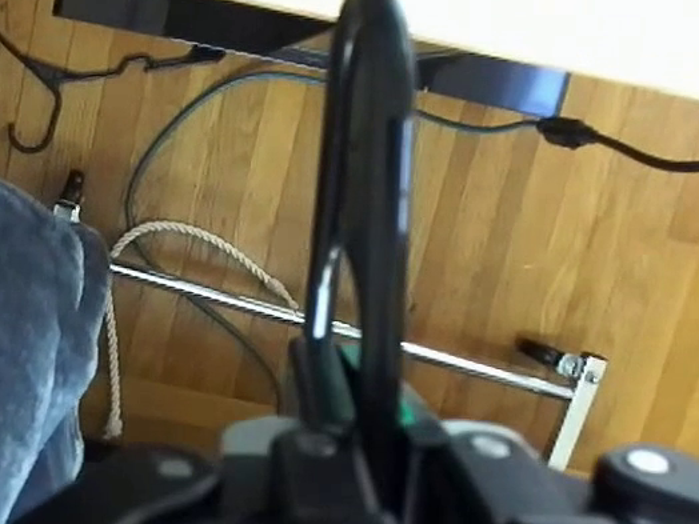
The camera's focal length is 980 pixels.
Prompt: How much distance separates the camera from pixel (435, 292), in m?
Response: Looks like 1.383 m.

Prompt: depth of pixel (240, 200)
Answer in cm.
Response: Looks like 130.6 cm.

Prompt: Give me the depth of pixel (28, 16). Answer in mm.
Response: Roughly 1213 mm.

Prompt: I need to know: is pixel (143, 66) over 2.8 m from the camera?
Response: No.

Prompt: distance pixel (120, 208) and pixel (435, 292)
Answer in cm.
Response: roughly 44.3 cm

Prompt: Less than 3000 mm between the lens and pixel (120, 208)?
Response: Yes.

